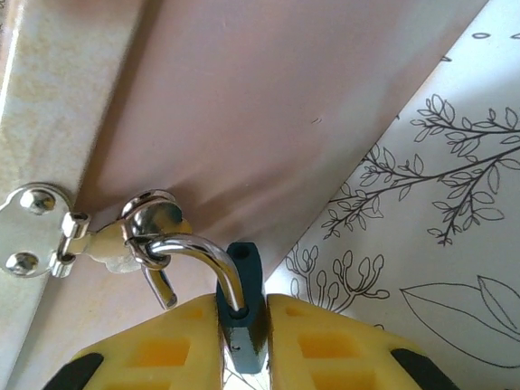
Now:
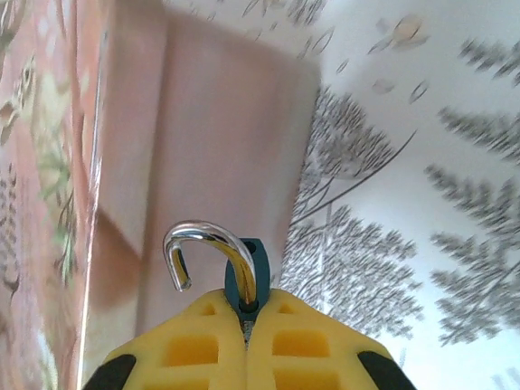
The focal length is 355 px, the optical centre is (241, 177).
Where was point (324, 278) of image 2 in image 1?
out of view
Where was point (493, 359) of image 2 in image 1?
out of view
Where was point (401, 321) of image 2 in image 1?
out of view
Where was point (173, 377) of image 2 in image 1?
on the gripper
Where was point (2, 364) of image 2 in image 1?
out of view
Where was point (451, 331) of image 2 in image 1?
out of view
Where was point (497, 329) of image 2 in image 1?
out of view
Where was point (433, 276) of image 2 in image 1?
out of view
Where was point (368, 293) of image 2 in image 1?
out of view
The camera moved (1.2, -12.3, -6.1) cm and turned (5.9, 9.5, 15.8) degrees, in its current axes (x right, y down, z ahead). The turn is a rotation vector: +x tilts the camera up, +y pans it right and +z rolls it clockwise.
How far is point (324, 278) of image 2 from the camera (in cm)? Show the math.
Same point in image 1: out of view, so can't triangulate
Depth ≈ 13.8 cm
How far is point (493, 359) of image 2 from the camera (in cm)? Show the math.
Same point in image 1: out of view, so can't triangulate
Depth ≈ 9.9 cm
